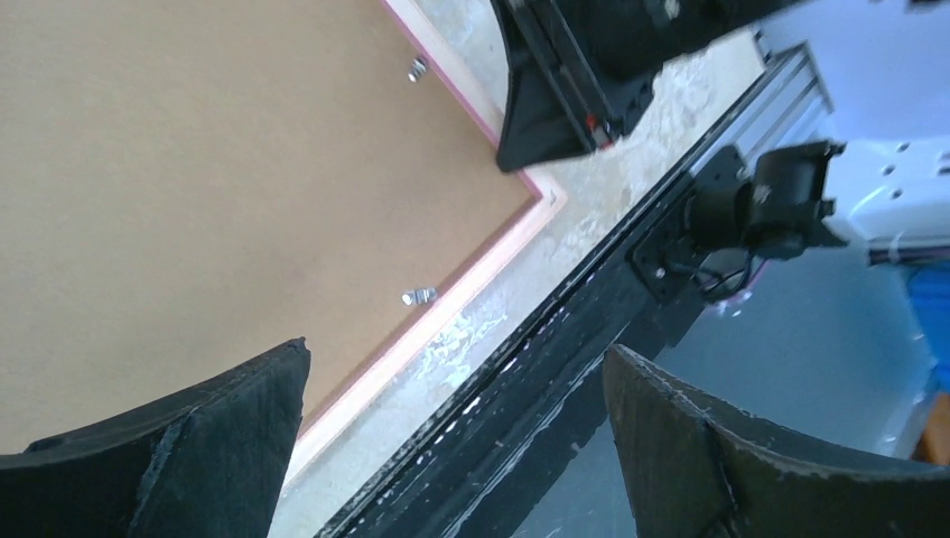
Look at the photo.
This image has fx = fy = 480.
Is the board at (252, 185) beyond where the jaws end up after a 100 mm advance along their pointing direction? Answer: yes
Is the board at (252, 185) leftward or rightward of the gripper? Answer: left
